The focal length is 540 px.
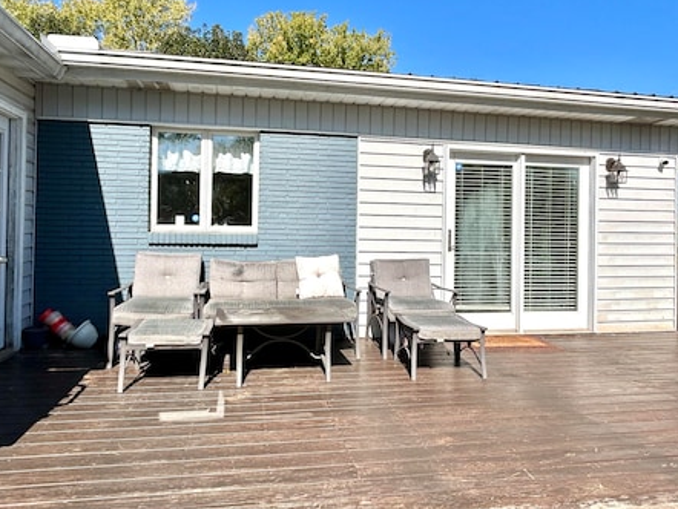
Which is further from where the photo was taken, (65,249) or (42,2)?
(42,2)

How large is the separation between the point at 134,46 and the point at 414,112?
63.8ft

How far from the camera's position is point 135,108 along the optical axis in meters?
5.16

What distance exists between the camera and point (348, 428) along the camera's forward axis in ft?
10.3

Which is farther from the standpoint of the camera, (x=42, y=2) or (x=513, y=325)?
(x=42, y=2)

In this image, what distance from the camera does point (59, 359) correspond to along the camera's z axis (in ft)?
15.2

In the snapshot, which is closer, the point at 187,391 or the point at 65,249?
the point at 187,391

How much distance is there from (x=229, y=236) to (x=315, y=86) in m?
1.71

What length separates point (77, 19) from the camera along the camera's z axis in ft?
67.5

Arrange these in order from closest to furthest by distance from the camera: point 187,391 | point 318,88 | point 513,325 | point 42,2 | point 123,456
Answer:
point 123,456 → point 187,391 → point 318,88 → point 513,325 → point 42,2

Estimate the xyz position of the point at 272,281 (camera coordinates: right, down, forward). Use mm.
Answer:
(-638, 249, 5143)

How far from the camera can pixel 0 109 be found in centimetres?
431

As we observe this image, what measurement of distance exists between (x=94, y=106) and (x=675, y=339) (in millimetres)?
6514

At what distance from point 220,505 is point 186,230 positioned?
3528 millimetres

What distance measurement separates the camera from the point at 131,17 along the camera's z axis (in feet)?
68.3

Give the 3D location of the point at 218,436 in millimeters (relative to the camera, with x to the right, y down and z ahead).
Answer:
(-659, 989, 2994)

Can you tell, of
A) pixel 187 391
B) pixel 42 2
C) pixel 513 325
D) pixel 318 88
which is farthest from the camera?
pixel 42 2

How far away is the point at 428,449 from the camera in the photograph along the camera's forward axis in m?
2.83

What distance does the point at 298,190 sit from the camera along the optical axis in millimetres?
5480

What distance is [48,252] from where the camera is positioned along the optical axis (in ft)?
16.9

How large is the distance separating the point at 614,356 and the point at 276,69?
13.4 ft

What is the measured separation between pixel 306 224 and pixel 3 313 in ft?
9.20

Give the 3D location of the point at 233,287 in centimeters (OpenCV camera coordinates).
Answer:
(-98, 30, 503)
